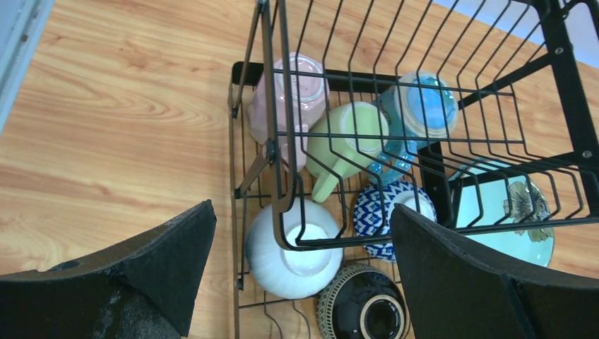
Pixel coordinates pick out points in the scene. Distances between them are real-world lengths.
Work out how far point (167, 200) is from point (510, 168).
38.4 centimeters.
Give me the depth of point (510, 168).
30.7 centimeters.
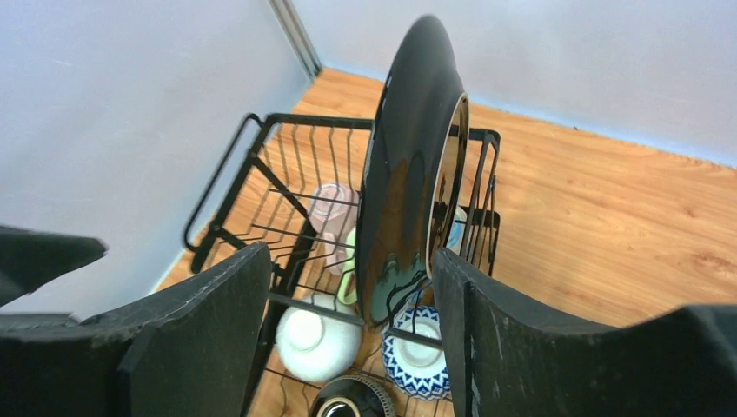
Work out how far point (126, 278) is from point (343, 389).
49.2 centimeters.
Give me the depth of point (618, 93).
52.2 centimeters.
